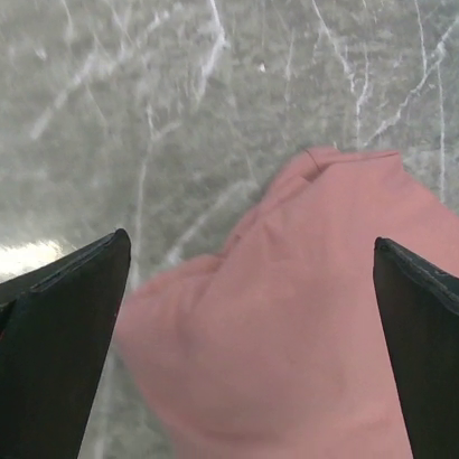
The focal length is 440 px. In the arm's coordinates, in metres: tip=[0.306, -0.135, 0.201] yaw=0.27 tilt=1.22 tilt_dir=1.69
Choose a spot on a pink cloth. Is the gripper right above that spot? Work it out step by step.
Pink cloth: pixel (252, 346)
Where the gripper would land: (157, 288)
Gap right in the picture ≈ 0.060 m
Gap up in the picture ≈ -0.036 m
Picture right, in the arm's axes = (cos(yaw), sin(yaw)) = (cos(0.27), sin(0.27)) = (0.964, 0.267)
Picture up, in the arm's axes = (-sin(yaw), cos(yaw)) = (-0.267, 0.964)
Move = gap right · picture right + gap up · picture up = 0.060 · (0.964, 0.267) + (-0.036) · (-0.267, 0.964) = (0.067, -0.019) m
Target = tip + move = (0.306, -0.135) + (0.067, -0.019) = (0.373, -0.154) m
Length of the move = √(0.067² + (-0.019)²) = 0.070 m
Lined up (within 0.02 m)? 0.070 ≥ 0.02, so no
